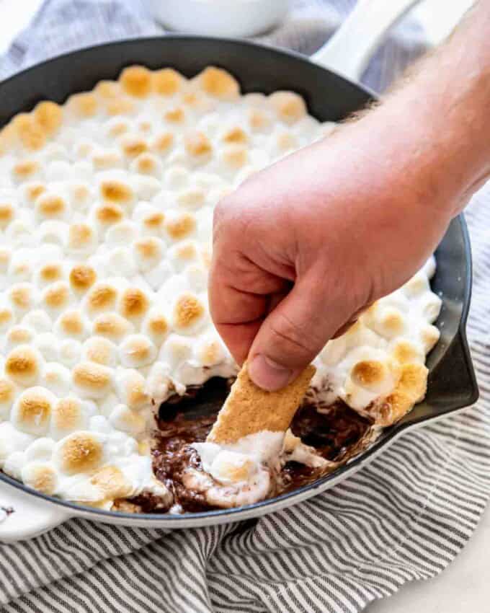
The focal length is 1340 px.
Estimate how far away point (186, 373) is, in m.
0.670
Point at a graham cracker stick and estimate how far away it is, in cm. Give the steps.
Position in the image: (258, 408)
Edges: (207, 435), (314, 372)
Size in the image = √((314 − 207)² + (435 − 372)²) = 124 px
True size ≈ 5.8 cm
Depth = focal length × true size ÷ size in the image = 1340 × 5.8 ÷ 124 = 62.7 cm
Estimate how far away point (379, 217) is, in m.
0.551
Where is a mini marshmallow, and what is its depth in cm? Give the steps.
Position in the image: (79, 452)
Edges: (55, 462), (103, 443)
Size in the image = √((103 − 55)² + (462 − 443)²) = 52 px
True size ≈ 2.4 cm
Depth = focal length × true size ÷ size in the image = 1340 × 2.4 ÷ 52 = 61.8 cm
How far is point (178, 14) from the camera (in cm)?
83.6
